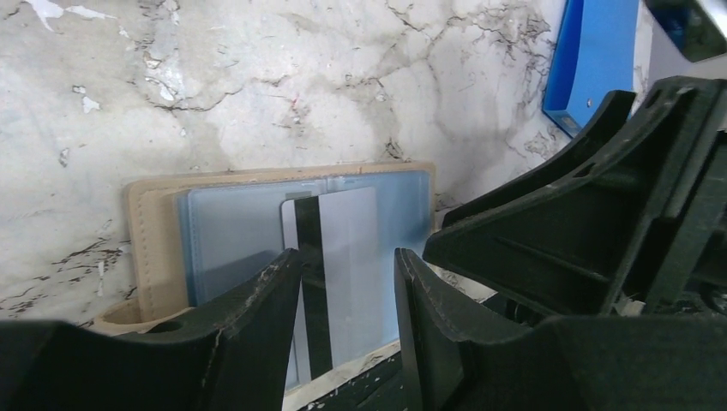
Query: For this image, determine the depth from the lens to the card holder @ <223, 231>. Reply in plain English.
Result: 142 millimetres.
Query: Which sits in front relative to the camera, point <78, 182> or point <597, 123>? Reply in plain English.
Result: Point <78, 182> is closer.
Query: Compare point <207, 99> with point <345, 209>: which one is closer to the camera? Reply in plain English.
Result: Pretty sure it's point <207, 99>.
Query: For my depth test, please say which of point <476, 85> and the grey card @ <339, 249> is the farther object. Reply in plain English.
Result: Point <476, 85> lies farther out.
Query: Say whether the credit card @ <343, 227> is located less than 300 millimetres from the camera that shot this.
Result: yes
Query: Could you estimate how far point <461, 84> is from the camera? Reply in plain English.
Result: That's 236 millimetres.
